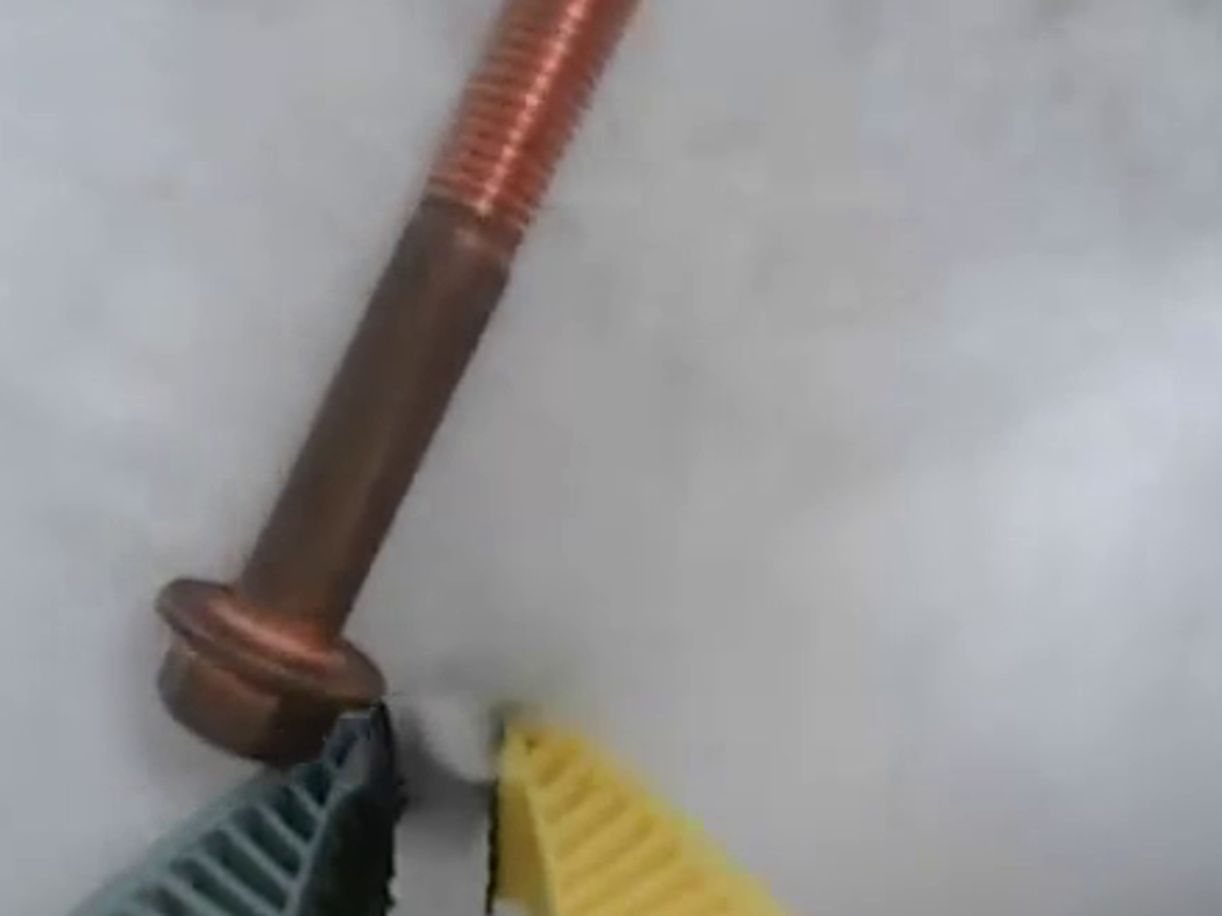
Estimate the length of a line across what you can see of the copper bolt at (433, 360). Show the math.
True span ≈ 7.8 cm
Edge pixels: (215, 742), (636, 5)
Span in pixels = √((636 - 215)² + (742 - 5)²) = 849 px
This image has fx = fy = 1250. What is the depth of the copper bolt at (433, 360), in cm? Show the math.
Depth = focal length × true span / span in pixels = 1250 × 7.8 / 849 = 11.5 cm
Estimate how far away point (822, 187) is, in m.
0.121
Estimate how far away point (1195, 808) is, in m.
0.135
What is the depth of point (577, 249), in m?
0.121
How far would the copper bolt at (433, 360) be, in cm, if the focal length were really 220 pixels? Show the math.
Depth = focal length × true span / span in pixels = 220 × 7.8 / 849 = 2.0 cm
